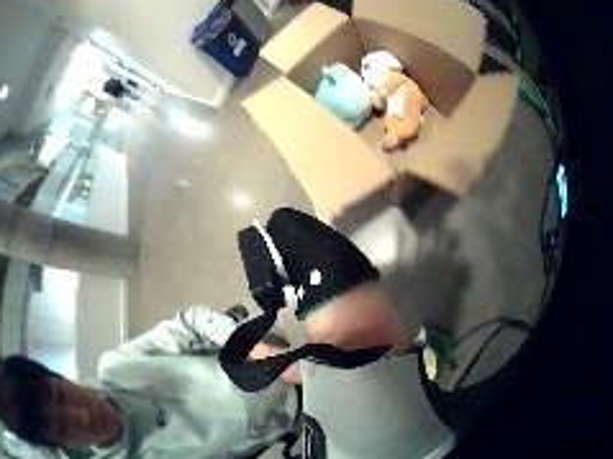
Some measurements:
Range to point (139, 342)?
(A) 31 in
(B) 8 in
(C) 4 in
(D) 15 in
D

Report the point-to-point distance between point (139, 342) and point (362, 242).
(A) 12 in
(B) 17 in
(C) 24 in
C

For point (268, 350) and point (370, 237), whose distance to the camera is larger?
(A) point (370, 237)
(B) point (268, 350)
B

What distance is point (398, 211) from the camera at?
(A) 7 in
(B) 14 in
B

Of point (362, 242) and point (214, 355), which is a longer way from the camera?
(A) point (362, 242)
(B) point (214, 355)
B

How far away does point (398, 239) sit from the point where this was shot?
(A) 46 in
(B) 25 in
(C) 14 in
C

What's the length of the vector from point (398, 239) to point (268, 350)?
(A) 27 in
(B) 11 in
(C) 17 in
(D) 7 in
C

